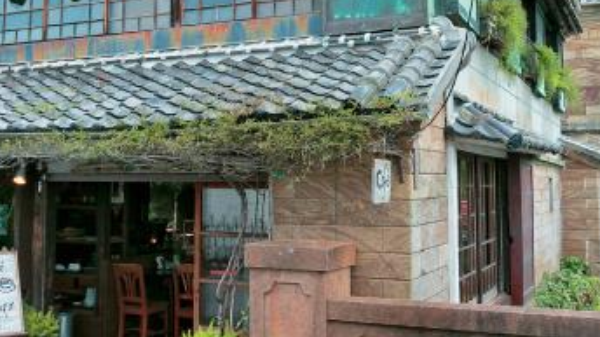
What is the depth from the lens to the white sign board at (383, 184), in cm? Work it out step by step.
Opposite edges: (381, 158), (381, 204)
Actual span across the view: about 39.3 cm
Apparent span = 204 - 158 = 46 px
Focal length: about 760 px
Distance from the camera = focal length * actual span / apparent span = 760 * 39.3 / 46 = 649.3 cm
